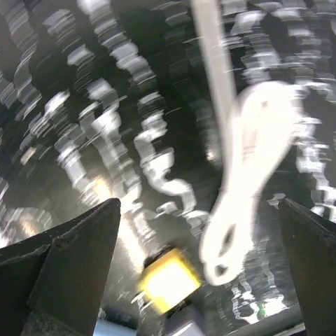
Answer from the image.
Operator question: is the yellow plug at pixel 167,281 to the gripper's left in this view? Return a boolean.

true

